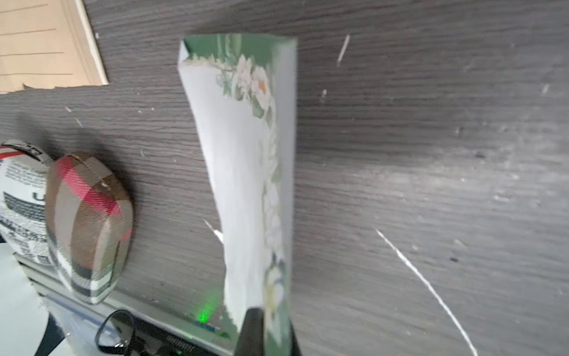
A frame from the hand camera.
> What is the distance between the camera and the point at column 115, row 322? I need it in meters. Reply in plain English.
Along the camera's viewing axis, the point at column 115, row 322 is 0.291 meters out.
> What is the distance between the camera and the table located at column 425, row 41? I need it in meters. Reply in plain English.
Along the camera's viewing axis, the table located at column 425, row 41 is 0.090 meters out.
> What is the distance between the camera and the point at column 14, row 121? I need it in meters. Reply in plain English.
Along the camera's viewing axis, the point at column 14, row 121 is 0.202 meters out.
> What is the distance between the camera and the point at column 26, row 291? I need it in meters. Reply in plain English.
Along the camera's viewing axis, the point at column 26, row 291 is 0.403 meters out.
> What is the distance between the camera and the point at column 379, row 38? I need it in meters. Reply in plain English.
Along the camera's viewing axis, the point at column 379, row 38 is 0.094 meters out.
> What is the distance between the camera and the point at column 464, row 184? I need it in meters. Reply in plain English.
Along the camera's viewing axis, the point at column 464, row 184 is 0.108 meters out.
